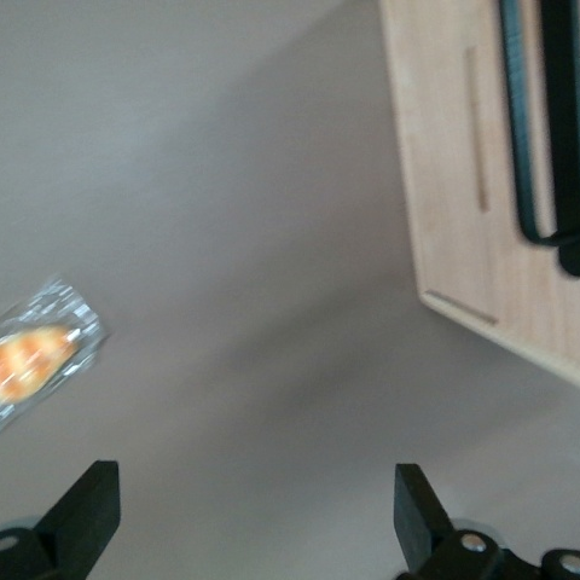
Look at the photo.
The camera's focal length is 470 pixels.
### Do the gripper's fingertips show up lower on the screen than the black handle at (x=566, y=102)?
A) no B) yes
B

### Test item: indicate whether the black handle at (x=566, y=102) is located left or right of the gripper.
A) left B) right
B

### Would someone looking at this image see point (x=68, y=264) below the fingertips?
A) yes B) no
B

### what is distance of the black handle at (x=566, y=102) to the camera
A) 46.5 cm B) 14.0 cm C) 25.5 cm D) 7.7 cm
C

